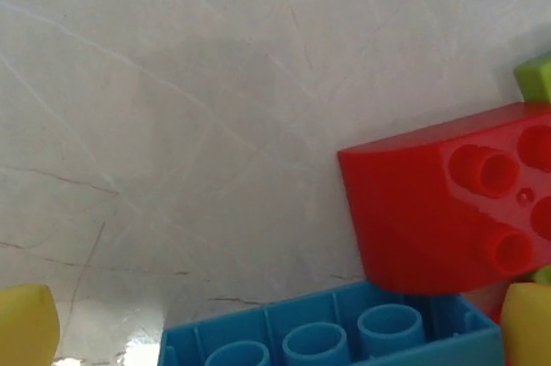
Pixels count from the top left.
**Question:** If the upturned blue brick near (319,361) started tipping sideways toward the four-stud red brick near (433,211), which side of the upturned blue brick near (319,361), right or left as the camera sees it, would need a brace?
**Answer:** right

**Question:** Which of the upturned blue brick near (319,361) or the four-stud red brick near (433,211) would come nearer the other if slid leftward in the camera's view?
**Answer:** the four-stud red brick

